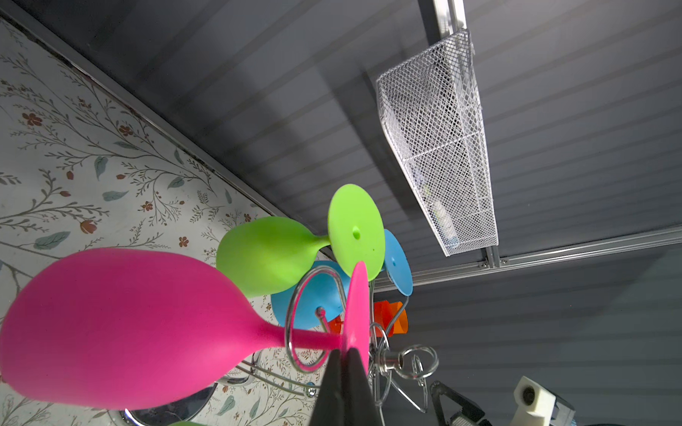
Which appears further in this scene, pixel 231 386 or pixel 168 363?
pixel 231 386

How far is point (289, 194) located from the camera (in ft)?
2.077

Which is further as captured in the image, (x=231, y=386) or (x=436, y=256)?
(x=436, y=256)

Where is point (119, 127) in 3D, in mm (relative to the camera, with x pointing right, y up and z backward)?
(-326, 117, -381)

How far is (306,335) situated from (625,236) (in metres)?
1.010

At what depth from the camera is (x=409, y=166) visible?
0.354 meters

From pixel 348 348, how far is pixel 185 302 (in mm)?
87

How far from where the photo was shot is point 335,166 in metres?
0.547

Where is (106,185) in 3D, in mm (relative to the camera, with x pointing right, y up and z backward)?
(-318, 35, -350)

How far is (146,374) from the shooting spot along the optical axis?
0.382 ft

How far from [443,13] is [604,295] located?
84.8 cm

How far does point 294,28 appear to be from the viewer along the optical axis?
347 millimetres

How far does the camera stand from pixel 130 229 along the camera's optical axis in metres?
0.360

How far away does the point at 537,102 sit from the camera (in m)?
0.410

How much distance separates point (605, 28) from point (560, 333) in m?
0.717

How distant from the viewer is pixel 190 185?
456 mm

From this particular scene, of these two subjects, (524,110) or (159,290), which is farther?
(524,110)

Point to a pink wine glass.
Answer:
(129,328)
